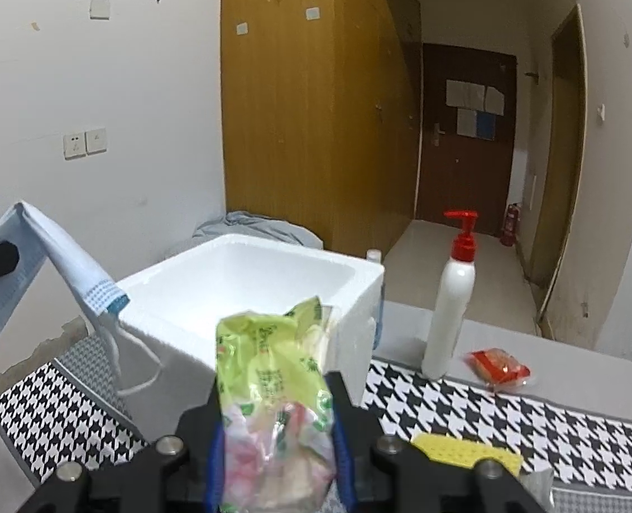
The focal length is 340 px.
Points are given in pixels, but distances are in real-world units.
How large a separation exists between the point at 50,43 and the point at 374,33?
5.320 ft

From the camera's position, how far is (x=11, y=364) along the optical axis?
76.1cm

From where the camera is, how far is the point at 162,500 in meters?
0.052

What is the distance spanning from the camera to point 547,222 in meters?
2.270

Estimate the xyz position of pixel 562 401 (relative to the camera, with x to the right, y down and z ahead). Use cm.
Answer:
(33.0, 17.4, 33.1)

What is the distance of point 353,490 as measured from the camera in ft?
0.210

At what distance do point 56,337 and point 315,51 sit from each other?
4.968ft

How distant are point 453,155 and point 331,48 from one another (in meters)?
2.660

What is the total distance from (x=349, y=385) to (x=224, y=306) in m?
0.156

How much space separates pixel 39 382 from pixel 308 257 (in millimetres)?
383

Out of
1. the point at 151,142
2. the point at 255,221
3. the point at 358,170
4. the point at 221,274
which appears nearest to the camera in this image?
the point at 221,274

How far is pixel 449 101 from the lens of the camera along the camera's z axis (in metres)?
3.256

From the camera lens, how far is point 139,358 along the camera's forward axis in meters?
0.198

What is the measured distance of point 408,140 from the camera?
2959mm

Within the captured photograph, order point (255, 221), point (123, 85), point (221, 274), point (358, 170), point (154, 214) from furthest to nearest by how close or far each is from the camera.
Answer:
point (358, 170), point (255, 221), point (154, 214), point (123, 85), point (221, 274)

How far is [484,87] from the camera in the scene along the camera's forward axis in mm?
3026

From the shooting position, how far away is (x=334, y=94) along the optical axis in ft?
4.291

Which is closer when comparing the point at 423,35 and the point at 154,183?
the point at 154,183

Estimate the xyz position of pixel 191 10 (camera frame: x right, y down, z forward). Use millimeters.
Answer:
(-515, -1144, 1186)

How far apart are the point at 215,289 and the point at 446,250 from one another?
9.778 feet

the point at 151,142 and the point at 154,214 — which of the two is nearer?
the point at 151,142

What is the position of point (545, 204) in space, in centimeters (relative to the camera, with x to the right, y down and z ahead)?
(183.1, -45.4, 225.3)

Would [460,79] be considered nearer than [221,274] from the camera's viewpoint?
No
